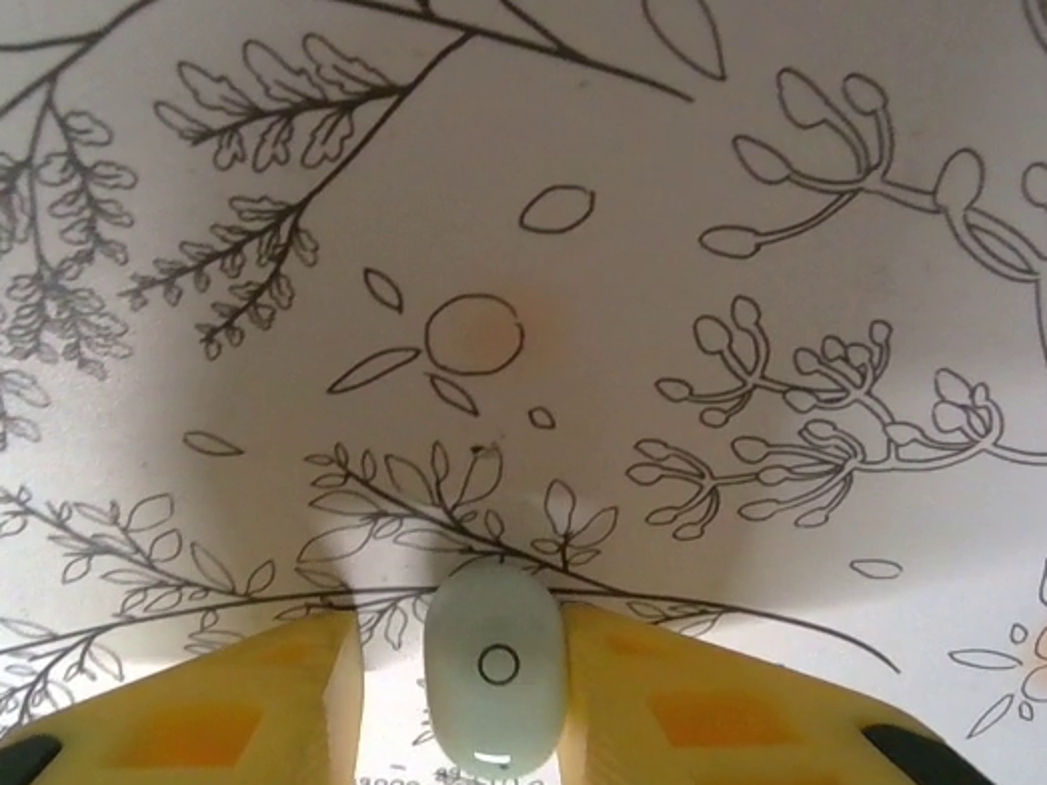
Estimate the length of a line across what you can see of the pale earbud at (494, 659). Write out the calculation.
True span ≈ 2.4 cm
Edges: (494, 561), (494, 779)
Span in the image = 779 − 561 = 218 px
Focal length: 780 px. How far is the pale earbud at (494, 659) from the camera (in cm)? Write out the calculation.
Depth = focal length × true span / span in the image = 780 × 2.4 / 218 = 8.6 cm
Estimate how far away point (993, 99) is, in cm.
6.3
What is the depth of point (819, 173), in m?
0.065
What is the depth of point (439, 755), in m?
0.106
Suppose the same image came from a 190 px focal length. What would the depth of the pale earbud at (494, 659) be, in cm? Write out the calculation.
Depth = focal length × true span / span in the image = 190 × 2.4 / 218 = 2.1 cm
